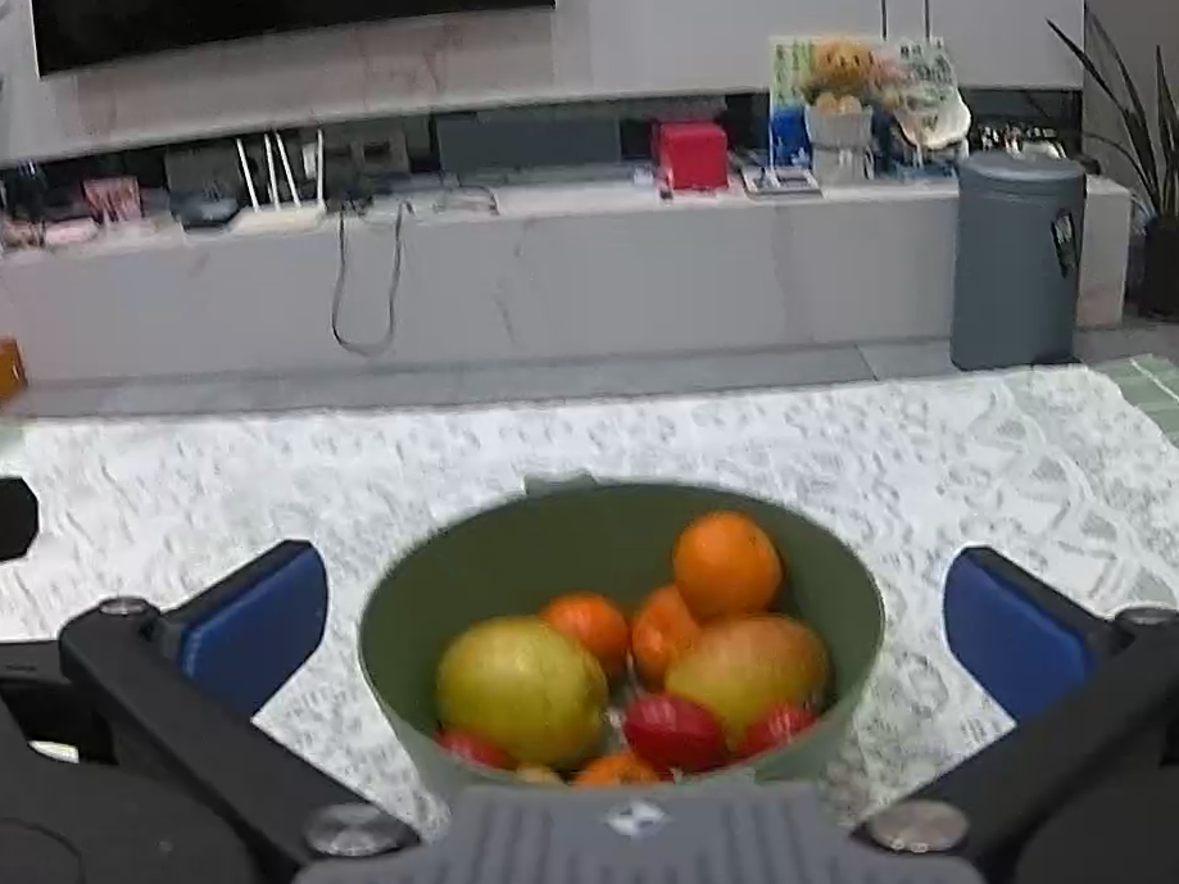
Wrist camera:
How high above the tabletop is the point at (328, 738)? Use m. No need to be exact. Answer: 0.00 m
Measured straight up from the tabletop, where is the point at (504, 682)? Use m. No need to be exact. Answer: 0.06 m
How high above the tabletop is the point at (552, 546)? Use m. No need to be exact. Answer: 0.06 m
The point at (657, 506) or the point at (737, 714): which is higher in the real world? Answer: the point at (657, 506)
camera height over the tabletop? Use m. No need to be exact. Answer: 0.30 m
